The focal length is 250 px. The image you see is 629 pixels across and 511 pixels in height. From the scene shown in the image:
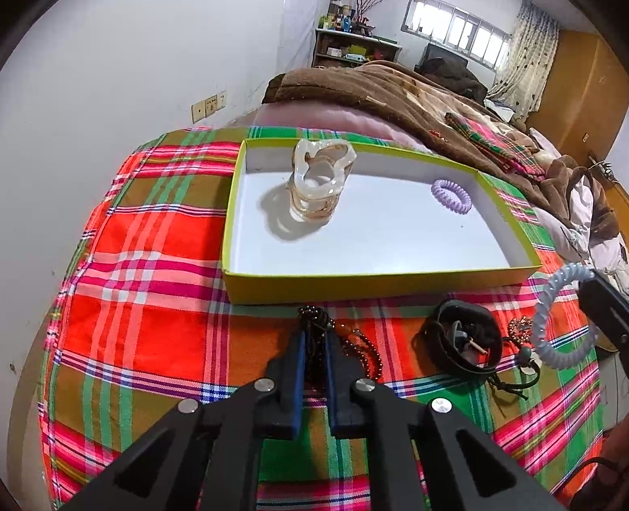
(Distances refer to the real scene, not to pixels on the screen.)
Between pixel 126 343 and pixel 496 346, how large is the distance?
0.795 ft

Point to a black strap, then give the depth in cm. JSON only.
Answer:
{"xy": [457, 342], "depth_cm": 13.5}

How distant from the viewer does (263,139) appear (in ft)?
0.684

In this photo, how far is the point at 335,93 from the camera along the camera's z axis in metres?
0.395

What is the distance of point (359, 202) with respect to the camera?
0.703 ft

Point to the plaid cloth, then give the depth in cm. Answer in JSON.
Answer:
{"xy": [155, 277], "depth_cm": 13.8}

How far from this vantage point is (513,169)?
495mm

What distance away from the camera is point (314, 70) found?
437 mm

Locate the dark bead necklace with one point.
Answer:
(317,330)

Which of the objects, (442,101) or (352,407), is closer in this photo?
(352,407)

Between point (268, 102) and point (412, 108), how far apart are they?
0.338 m

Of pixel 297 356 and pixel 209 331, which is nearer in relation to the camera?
pixel 297 356

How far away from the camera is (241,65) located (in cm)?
99.7

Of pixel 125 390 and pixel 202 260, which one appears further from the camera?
pixel 202 260

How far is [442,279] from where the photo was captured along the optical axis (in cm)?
14.5

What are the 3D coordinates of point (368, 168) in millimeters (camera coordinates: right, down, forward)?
(56, -91, 244)

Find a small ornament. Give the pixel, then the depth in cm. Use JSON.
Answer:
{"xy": [520, 328], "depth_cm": 15.7}

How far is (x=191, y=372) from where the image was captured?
111 mm

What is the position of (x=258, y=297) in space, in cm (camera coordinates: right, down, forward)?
(-3.1, 2.3, 13.5)

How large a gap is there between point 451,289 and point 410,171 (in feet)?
0.487

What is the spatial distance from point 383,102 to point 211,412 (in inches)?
21.26

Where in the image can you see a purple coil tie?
(451, 195)

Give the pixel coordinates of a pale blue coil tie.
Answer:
(558, 314)
